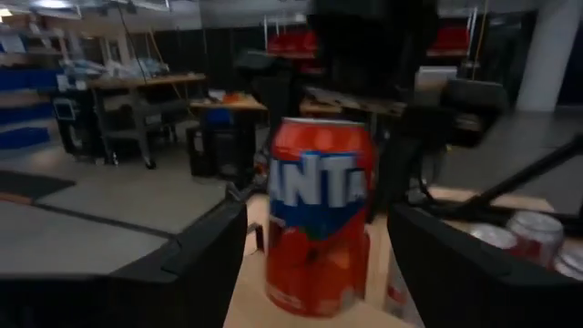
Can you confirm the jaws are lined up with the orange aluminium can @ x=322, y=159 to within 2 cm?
yes
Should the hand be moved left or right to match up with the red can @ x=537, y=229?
right
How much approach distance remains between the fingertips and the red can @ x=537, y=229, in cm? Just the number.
25.0
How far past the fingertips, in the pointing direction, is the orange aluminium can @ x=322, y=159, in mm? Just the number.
54
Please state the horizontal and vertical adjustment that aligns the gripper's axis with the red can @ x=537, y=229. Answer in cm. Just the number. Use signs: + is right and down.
(32.2, 16.1)
